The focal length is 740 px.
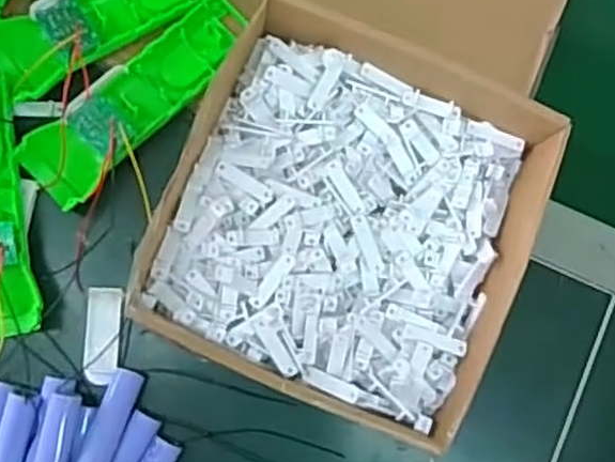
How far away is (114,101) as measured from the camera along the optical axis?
0.457m

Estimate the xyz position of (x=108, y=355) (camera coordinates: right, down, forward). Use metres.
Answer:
(-0.122, 0.076, 0.456)

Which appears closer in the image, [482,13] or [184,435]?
[184,435]

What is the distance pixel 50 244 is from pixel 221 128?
0.141 m

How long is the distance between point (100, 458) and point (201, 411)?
0.068m

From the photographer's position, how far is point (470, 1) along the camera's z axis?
51.4 centimetres

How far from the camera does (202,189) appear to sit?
0.430 meters

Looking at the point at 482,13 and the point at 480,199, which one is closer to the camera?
the point at 480,199

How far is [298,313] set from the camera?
432 mm

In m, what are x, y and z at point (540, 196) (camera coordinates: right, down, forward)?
(0.132, -0.020, 0.419)

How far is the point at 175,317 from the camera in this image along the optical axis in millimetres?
414

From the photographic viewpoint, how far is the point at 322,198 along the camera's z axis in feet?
1.488

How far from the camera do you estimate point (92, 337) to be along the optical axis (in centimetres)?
45.6

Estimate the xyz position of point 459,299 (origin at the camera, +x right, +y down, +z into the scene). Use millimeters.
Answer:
(90, 41, 439)

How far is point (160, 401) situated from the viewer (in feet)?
1.544

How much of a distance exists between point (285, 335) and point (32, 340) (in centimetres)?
16.5

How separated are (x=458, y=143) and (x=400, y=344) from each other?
12.8 centimetres

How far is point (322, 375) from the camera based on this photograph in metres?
0.416

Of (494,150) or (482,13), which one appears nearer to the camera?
(494,150)

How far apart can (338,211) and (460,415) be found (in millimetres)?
139

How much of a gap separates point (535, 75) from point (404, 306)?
188 mm
